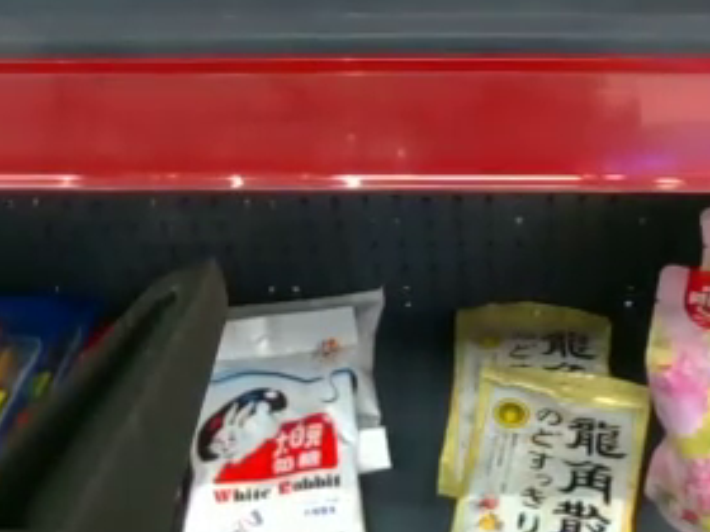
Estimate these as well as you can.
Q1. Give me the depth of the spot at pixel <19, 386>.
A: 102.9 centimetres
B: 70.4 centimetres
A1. B

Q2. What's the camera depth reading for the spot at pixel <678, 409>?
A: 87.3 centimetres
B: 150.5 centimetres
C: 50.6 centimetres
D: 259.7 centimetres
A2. C

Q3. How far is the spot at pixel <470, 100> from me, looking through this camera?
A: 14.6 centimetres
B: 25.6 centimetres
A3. B

